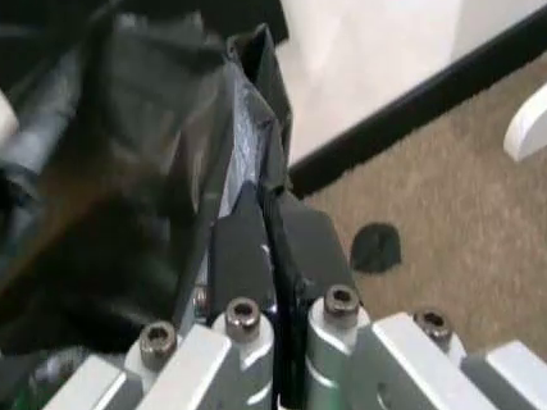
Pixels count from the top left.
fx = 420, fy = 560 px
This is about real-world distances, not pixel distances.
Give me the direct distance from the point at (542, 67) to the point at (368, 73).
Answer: 239 mm
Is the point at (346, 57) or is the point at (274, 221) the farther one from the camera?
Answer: the point at (346, 57)
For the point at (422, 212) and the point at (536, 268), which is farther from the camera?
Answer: the point at (422, 212)
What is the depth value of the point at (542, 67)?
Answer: 610 mm
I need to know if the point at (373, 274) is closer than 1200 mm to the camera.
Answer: yes
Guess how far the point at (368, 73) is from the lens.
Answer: 574 mm
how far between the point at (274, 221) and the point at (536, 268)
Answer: 450 mm
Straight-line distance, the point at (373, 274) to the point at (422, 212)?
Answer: 90 mm
